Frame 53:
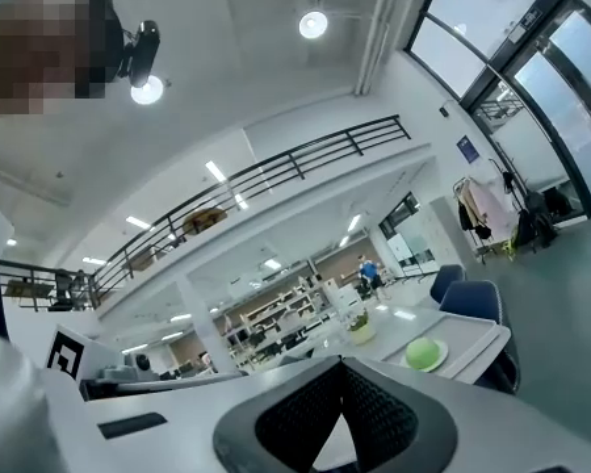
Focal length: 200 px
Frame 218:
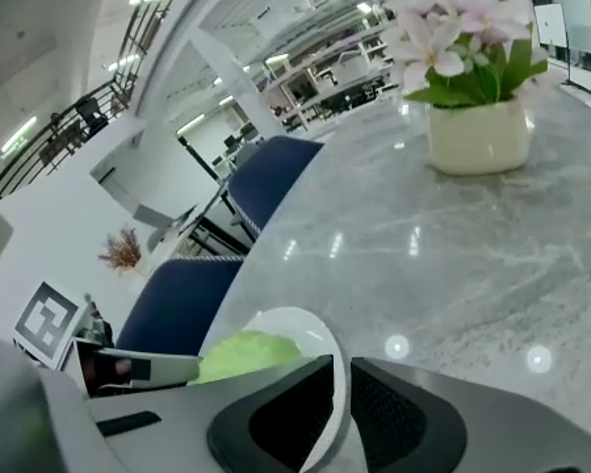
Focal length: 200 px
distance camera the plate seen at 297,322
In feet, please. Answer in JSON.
{"estimate_ft": 0.6}

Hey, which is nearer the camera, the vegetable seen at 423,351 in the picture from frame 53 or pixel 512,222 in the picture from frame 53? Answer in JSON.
{"estimate": "vegetable seen at 423,351 in the picture from frame 53"}

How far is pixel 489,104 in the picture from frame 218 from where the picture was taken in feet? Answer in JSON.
{"estimate_ft": 0.4}

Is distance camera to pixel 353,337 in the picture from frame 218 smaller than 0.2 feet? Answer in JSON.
{"estimate": false}

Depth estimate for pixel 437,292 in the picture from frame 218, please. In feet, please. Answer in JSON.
{"estimate_ft": 0.4}

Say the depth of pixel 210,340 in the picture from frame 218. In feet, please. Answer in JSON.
{"estimate_ft": 0.9}

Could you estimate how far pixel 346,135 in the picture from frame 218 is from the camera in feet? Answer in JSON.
{"estimate_ft": 1.7}

